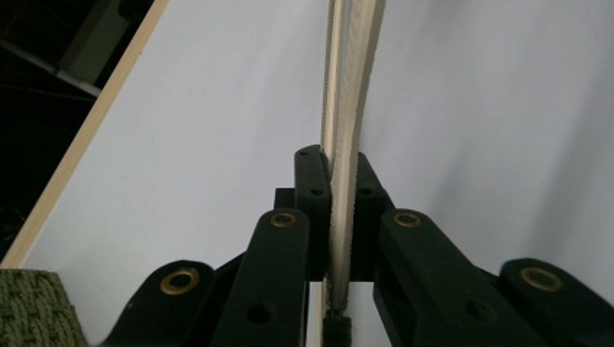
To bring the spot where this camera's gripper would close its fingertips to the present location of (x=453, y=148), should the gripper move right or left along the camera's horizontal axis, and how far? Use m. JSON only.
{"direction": "right", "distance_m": 0.056}

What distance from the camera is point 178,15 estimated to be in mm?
319

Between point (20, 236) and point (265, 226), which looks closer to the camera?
point (265, 226)

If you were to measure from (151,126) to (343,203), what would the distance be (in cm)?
25.3

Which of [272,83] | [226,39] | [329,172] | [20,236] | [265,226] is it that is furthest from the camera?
[20,236]

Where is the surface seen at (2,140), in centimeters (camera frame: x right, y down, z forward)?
(-127.4, -13.7, 130.5)

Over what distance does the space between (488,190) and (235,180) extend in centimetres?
14.2

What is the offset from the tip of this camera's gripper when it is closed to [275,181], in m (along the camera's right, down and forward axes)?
(-0.028, 0.003, 0.075)

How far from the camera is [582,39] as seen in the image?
0.425 ft

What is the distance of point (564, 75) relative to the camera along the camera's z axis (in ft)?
0.421

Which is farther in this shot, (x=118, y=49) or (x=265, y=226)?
(x=118, y=49)

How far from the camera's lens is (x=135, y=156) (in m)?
0.274

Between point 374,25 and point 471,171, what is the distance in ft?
0.312

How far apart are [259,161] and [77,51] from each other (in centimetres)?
161.1

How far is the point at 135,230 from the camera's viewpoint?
9.47 inches

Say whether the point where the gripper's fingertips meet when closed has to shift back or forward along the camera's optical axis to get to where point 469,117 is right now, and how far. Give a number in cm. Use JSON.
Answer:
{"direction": "forward", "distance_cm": 3.1}

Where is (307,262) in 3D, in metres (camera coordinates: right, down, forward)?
(0.000, 0.019, 0.067)

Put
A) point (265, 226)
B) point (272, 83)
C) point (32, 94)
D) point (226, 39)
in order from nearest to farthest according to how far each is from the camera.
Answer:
point (265, 226)
point (272, 83)
point (226, 39)
point (32, 94)

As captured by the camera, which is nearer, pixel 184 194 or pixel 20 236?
pixel 184 194

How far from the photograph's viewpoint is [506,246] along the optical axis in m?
0.120

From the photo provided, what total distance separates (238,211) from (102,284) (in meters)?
0.139

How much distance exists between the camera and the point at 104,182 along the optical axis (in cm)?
28.7

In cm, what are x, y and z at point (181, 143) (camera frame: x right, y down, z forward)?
(-9.8, -2.4, 24.6)

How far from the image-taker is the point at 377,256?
0.083 m

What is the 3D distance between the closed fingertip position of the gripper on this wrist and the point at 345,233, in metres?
0.036

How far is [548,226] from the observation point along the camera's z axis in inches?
4.55

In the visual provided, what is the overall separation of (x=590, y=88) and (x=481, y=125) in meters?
0.039
